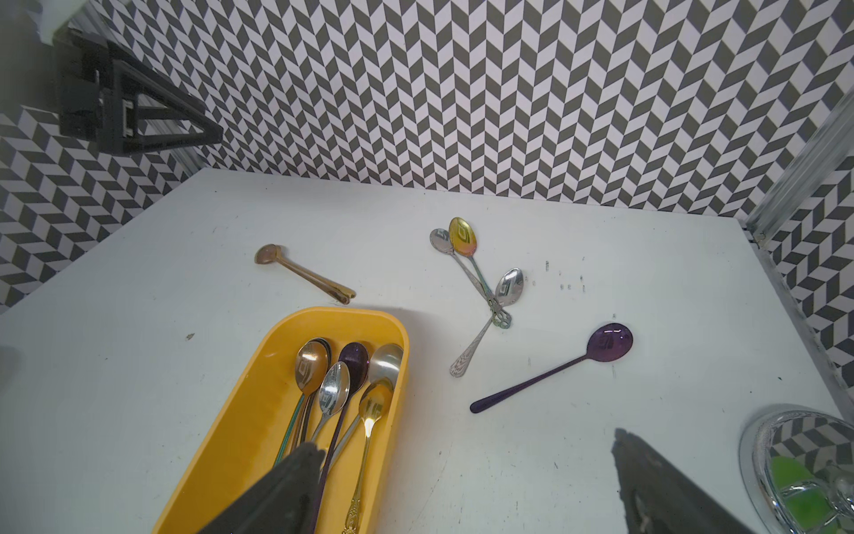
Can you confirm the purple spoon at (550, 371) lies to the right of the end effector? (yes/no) Yes.
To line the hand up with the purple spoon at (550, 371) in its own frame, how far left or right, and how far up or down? Move the gripper 12.2 centimeters right and 16.4 centimeters down.
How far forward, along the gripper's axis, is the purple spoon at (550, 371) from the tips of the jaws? About 21.0 centimeters along the axis.
